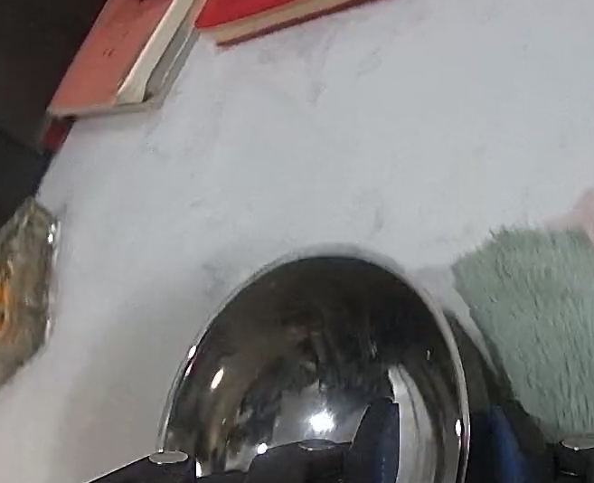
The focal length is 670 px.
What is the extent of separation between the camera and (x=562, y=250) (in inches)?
5.44

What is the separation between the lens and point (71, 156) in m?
0.615

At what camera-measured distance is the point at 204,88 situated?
477 mm

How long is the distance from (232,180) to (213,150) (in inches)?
1.63

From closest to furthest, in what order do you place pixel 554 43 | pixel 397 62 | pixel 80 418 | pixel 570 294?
pixel 570 294
pixel 554 43
pixel 397 62
pixel 80 418

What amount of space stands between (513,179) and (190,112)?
0.924 ft

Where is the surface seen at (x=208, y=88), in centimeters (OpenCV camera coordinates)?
(-6.5, -10.7, 47.2)

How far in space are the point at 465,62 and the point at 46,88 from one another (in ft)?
1.532

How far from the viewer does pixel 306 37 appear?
0.410 metres

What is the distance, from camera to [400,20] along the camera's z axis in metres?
0.351

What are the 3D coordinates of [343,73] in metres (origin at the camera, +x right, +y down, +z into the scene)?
(0.024, -0.092, 0.366)

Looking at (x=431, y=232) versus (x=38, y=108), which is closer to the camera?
(x=431, y=232)

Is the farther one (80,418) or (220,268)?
(80,418)

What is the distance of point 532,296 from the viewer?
13.5cm

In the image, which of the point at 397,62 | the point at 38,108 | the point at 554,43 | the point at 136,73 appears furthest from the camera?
the point at 38,108

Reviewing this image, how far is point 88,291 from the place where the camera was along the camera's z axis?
47.4cm

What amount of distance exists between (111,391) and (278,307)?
233 mm

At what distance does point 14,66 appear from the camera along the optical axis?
1.970ft

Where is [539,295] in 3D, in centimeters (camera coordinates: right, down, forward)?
(5.0, 1.1, 13.5)

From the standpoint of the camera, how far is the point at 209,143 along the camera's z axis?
0.435 metres

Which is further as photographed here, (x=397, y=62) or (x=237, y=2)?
(x=237, y=2)

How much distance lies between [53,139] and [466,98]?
478 mm

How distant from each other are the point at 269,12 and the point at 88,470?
1.005 ft
